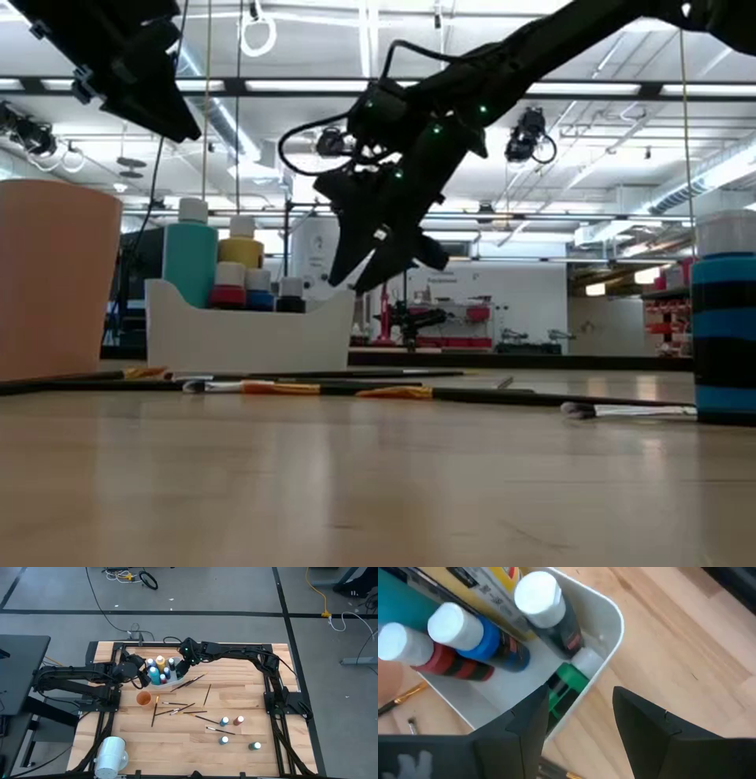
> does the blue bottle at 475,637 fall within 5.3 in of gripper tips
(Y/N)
Y
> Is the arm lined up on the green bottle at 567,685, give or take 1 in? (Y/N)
Y
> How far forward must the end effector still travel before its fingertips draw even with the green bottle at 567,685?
Roughly 2.1 in ahead of the tips.
